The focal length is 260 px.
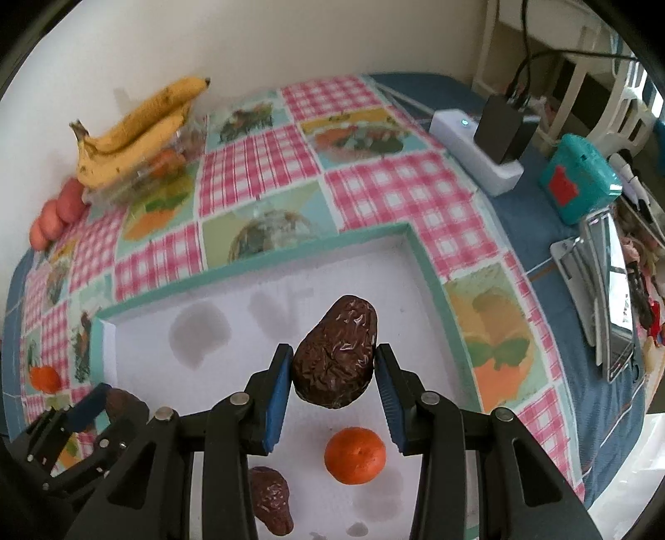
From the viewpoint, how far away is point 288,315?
0.178 metres

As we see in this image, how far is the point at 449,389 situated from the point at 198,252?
0.226 meters

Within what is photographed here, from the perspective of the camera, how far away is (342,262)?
18.9 centimetres

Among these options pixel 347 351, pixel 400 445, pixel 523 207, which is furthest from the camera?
pixel 523 207

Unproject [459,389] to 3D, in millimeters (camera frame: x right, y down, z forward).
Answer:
(84, 68, 141)

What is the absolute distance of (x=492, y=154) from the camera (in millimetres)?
185

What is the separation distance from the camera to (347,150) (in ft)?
0.747

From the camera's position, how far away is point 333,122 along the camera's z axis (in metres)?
0.262

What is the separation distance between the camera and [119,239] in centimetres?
22.2

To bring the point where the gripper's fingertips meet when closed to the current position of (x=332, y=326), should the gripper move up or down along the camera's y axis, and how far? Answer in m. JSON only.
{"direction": "up", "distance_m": 0.018}

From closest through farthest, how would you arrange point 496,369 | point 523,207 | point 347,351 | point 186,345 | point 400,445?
point 400,445
point 347,351
point 496,369
point 186,345
point 523,207

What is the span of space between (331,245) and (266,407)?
0.120 m

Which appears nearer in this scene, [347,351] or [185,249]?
[347,351]

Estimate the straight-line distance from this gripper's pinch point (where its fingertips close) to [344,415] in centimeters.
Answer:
5.2

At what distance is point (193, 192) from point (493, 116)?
12.06 inches

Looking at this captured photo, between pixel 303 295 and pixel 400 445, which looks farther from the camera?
pixel 303 295

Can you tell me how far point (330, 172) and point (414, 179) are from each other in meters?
0.077

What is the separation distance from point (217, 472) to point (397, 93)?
41.1 cm

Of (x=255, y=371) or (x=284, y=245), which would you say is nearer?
(x=255, y=371)

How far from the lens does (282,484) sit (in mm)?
117

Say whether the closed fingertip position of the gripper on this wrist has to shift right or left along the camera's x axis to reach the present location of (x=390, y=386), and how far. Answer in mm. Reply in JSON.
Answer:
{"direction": "right", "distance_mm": 21}

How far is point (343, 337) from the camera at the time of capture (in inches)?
4.35

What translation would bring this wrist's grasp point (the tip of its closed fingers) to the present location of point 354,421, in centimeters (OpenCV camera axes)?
(1.4, 5.1, 1.8)

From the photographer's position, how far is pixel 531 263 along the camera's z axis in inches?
7.01

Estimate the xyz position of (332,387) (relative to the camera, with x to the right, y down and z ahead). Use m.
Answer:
(0.000, 0.042, 0.100)

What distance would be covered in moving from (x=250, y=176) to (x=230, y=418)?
22.3 cm

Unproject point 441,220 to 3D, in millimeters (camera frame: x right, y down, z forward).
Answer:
(92, -54, 195)
